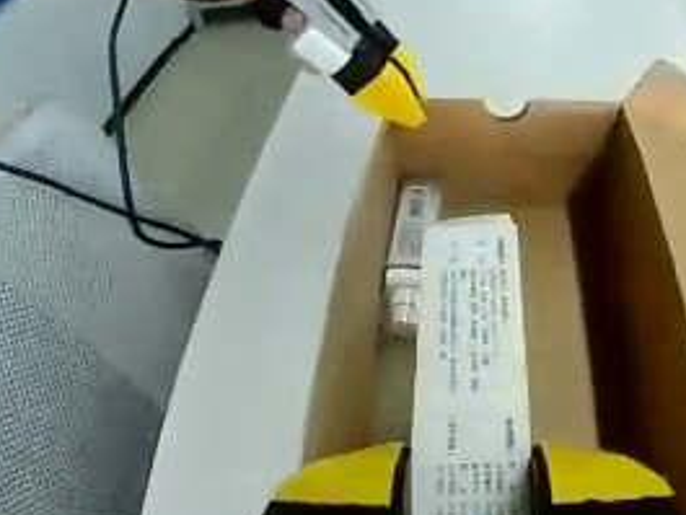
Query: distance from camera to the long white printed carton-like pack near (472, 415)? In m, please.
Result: 0.120 metres or so.
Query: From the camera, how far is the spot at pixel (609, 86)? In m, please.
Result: Looks like 0.461 metres.
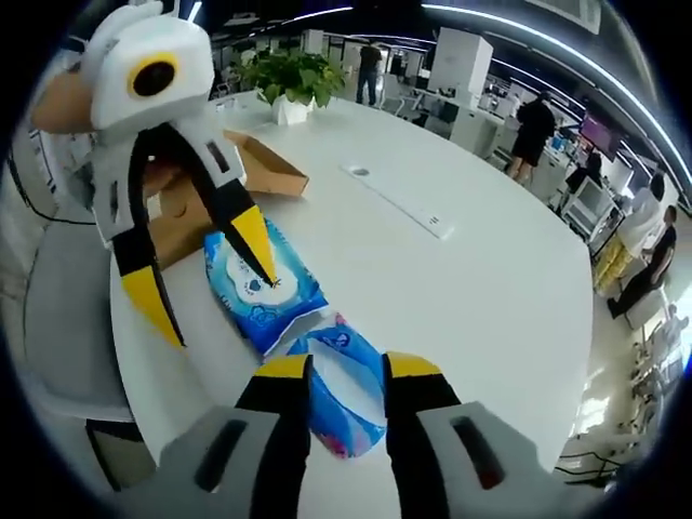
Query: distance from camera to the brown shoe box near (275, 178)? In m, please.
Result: 0.339 metres or so.
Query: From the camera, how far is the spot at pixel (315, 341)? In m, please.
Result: Looks like 0.200 metres.
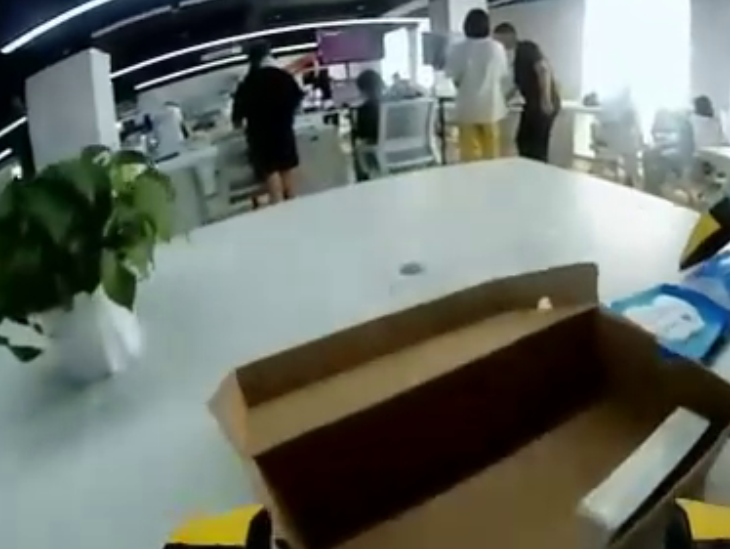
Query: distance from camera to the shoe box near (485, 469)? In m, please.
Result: 0.276 metres or so.
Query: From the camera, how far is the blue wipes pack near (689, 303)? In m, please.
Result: Looks like 0.366 metres.
